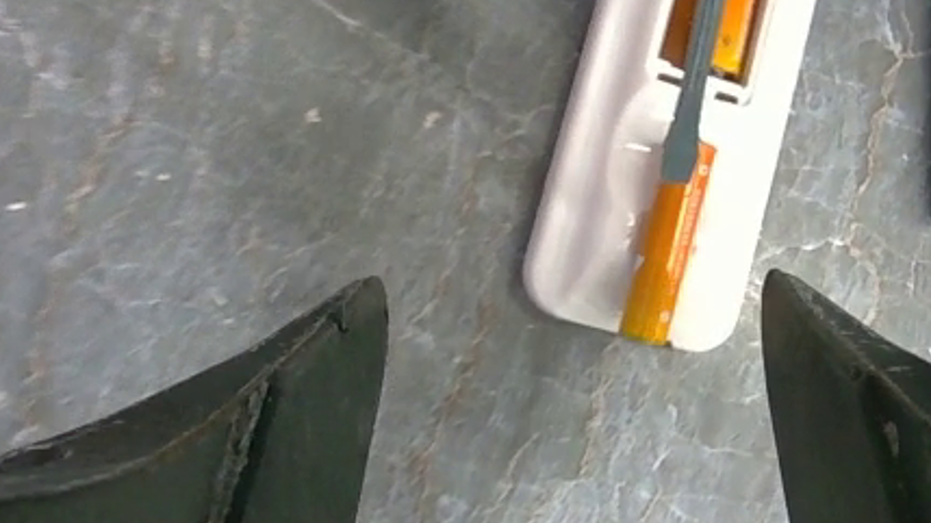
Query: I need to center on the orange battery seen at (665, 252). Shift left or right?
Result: right
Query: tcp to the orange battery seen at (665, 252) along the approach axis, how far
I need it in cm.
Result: 2.1 centimetres
